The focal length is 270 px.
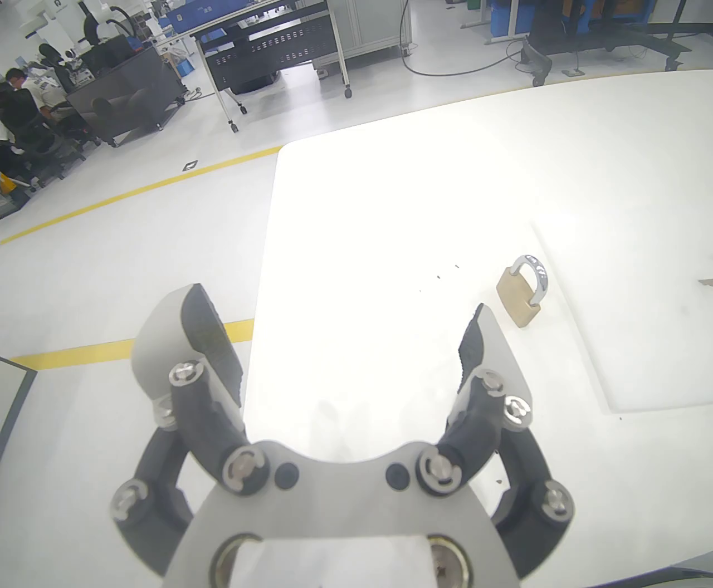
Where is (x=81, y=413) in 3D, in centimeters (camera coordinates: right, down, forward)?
(-119.5, 53.8, 111.3)

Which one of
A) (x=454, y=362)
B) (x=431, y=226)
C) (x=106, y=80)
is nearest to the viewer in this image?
(x=454, y=362)

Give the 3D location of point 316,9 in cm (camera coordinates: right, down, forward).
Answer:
(-21.9, -211.2, 183.5)

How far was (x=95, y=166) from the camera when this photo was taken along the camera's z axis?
2.864 m

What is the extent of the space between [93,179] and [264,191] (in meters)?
2.422

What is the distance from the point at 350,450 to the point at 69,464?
4.881 feet

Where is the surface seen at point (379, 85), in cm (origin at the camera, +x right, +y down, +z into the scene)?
(28.7, -178.8, 221.3)

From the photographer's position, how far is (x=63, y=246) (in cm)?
198.5

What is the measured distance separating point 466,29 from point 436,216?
369.2cm

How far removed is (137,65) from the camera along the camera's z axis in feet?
8.837

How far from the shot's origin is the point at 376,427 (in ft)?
0.690

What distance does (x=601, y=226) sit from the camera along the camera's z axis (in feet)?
0.873

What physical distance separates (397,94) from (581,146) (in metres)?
2.183

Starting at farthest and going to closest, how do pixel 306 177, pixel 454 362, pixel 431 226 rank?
pixel 306 177, pixel 431 226, pixel 454 362

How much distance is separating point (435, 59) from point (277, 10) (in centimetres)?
138.8

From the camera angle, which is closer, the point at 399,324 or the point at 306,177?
the point at 399,324

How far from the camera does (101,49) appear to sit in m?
2.441

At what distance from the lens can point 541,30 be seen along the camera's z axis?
157.2cm

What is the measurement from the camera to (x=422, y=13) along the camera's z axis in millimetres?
3283

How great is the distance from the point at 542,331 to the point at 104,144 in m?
5.001

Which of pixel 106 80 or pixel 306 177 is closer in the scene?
pixel 306 177

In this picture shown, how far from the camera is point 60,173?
2880mm
